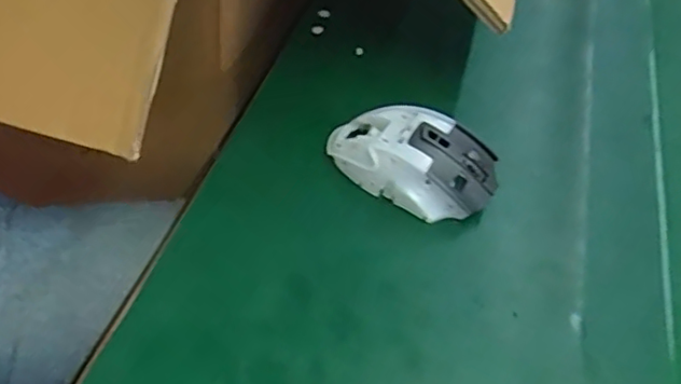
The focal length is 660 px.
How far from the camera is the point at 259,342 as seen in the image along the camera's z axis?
1.184 feet

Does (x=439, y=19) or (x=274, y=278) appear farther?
(x=439, y=19)

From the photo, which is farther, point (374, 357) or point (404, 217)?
point (404, 217)

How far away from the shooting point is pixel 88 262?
1.505ft

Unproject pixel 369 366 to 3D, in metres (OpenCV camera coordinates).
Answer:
(0.015, 0.093, 0.351)

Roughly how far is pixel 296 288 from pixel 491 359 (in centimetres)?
11.8

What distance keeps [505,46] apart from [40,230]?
1.349 feet

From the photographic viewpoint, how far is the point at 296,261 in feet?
1.319

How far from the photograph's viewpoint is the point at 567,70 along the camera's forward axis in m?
0.549

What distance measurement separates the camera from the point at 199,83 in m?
0.582

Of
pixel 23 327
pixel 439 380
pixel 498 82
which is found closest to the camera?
pixel 439 380

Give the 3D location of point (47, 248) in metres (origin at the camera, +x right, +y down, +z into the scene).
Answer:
(-0.207, 0.040, 0.465)

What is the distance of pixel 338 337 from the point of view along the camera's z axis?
0.362m

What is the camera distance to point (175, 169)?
634 millimetres

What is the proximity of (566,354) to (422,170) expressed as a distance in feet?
0.450

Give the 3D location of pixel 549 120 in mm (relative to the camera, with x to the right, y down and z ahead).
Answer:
(157, -54, 494)

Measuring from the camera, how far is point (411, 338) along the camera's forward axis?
1.201 feet

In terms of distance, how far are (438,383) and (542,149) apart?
20.9 cm

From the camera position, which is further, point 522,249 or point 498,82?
point 498,82

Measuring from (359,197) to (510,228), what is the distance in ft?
0.332

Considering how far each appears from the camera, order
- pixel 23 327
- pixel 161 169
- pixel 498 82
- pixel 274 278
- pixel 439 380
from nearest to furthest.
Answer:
pixel 439 380 < pixel 274 278 < pixel 23 327 < pixel 498 82 < pixel 161 169

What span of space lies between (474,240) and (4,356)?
32.1cm

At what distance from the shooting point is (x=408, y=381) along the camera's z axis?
348mm
